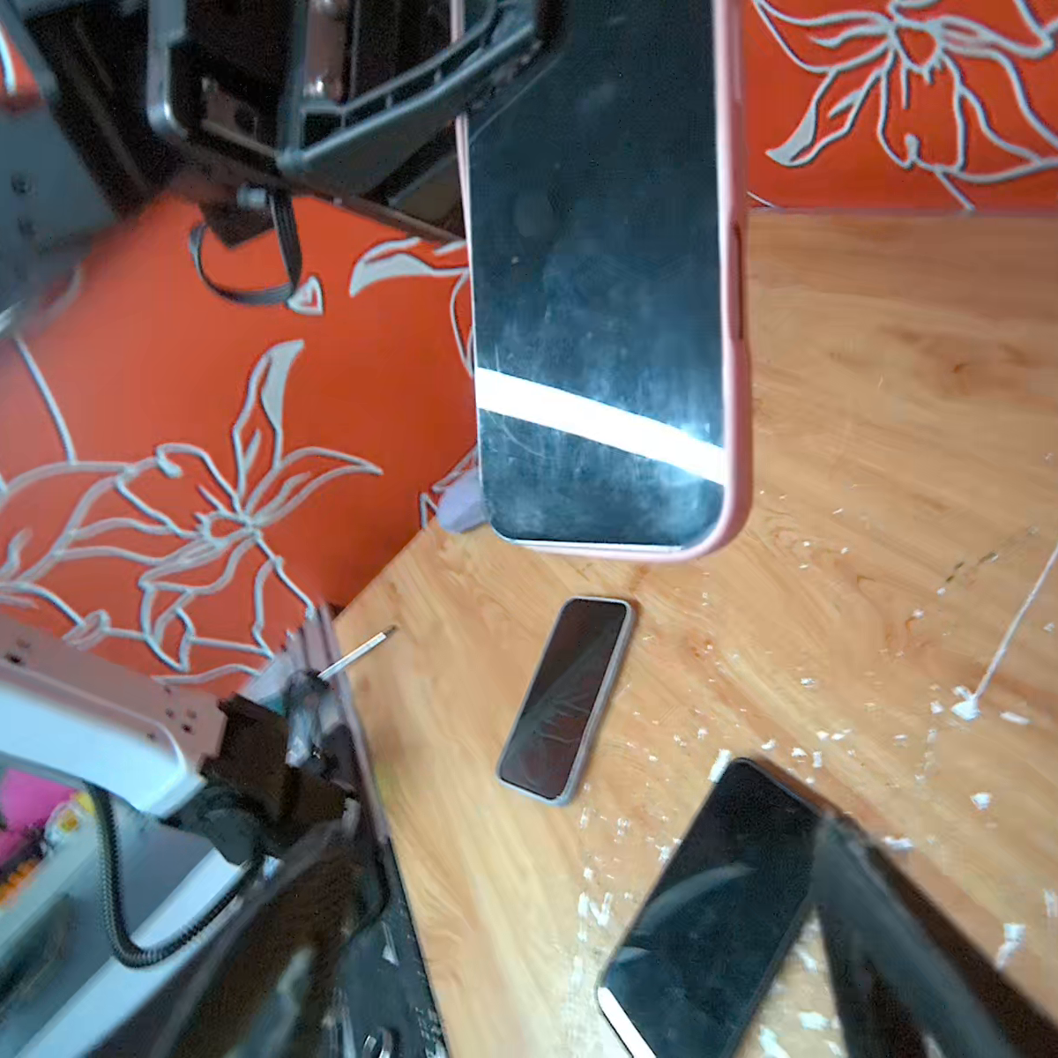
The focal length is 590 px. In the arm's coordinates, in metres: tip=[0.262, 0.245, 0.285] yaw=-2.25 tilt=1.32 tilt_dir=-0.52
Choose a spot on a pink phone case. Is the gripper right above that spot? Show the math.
Pink phone case: at (736, 367)
Going straight down, the gripper lands at: (915, 1051)
Gap right in the picture ≈ 0.047 m (measured parallel to the ground, though from here the point appears left of the landing spot)
Gap up in the picture ≈ 0.072 m
Picture right, in the arm's axes = (cos(yaw), sin(yaw)) = (cos(-2.25), sin(-2.25)) = (-0.628, -0.778)
Picture up, in the arm's axes = (-sin(yaw), cos(yaw)) = (0.778, -0.628)
Move = gap right × picture right + gap up × picture up = 0.047 × (-0.628, -0.778) + 0.072 × (0.778, -0.628) = (0.026, -0.082) m
Target = tip + move = (0.262, 0.245) + (0.026, -0.082) = (0.288, 0.163) m
Length of the move = √(0.026² + (-0.082)²) = 0.086 m
Lined up (within 0.02 m)? 0.086 ≥ 0.02, so no
